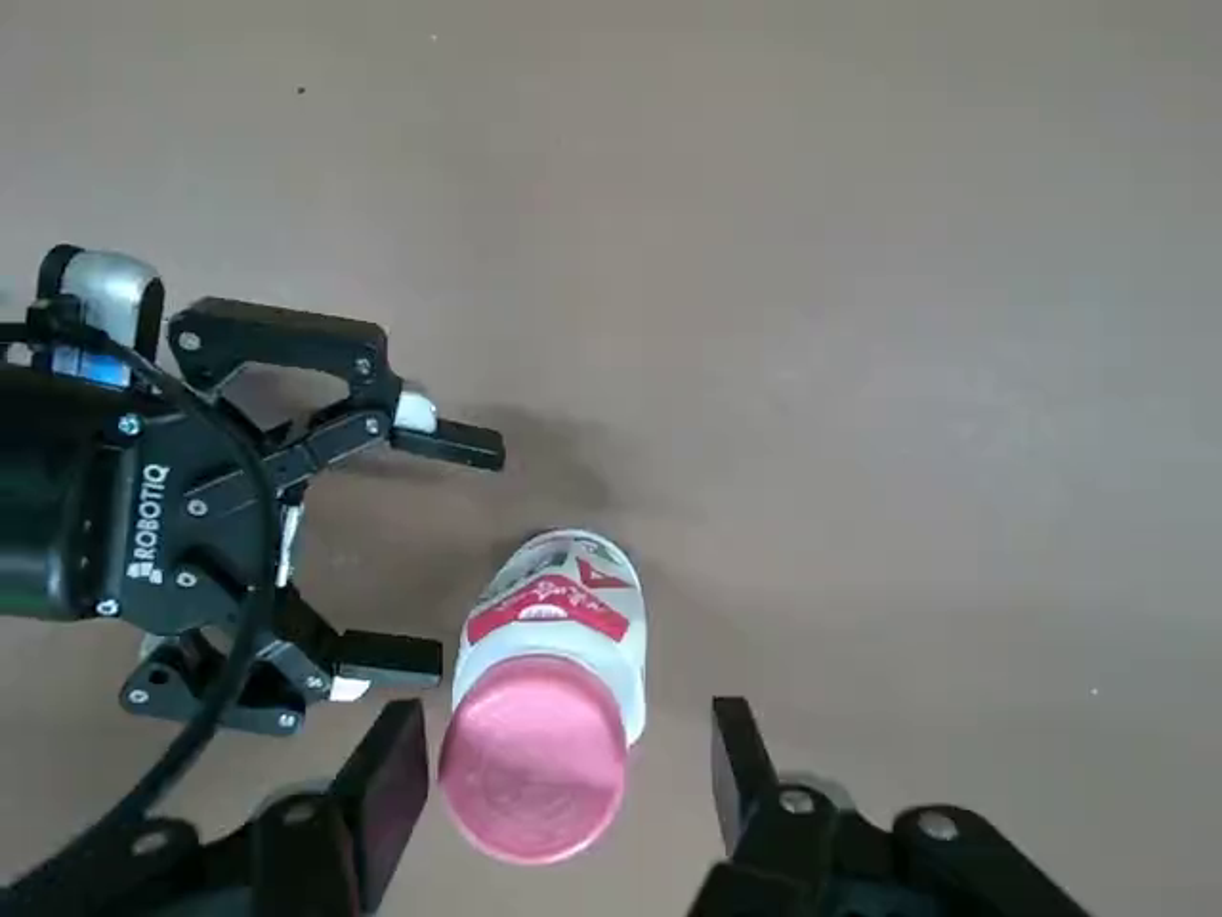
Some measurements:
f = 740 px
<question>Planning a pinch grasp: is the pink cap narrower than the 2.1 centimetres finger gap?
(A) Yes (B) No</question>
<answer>B</answer>
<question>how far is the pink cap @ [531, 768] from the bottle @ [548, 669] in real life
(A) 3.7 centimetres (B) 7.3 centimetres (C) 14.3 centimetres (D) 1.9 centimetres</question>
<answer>D</answer>
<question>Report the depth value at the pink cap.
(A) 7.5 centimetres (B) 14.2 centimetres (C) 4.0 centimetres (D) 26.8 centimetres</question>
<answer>B</answer>
